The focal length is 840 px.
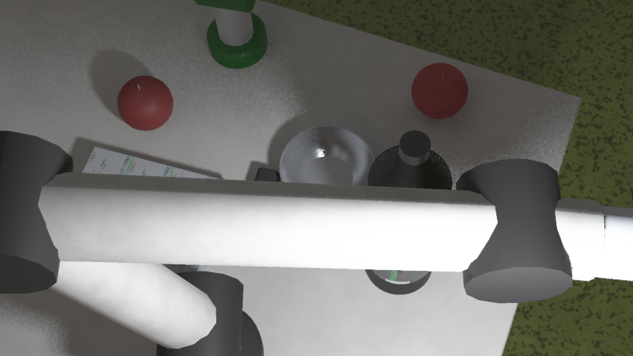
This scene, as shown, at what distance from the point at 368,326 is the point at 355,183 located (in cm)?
19.5

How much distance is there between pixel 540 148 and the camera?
1151 mm

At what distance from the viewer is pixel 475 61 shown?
2.062 metres

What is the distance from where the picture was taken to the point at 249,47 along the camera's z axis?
3.944ft

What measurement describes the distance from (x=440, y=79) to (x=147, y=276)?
52.3cm

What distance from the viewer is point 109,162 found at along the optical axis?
112.6 centimetres

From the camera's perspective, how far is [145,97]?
113.0 cm

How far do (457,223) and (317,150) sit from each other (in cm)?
47.4

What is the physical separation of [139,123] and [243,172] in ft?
0.515

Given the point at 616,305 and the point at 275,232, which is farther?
the point at 616,305

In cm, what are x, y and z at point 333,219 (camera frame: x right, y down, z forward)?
(1.4, 3.3, 67.6)

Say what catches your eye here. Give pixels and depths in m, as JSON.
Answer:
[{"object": "bowl", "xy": [326, 157], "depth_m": 1.151}]

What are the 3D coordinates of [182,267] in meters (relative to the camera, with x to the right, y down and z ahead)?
(-0.168, 0.112, 1.053)

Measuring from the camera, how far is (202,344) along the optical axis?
0.874m

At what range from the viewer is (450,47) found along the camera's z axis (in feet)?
6.838

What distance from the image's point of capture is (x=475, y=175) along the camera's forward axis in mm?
735

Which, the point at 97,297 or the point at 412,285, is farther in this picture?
the point at 412,285

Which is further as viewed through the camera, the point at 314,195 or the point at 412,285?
the point at 412,285
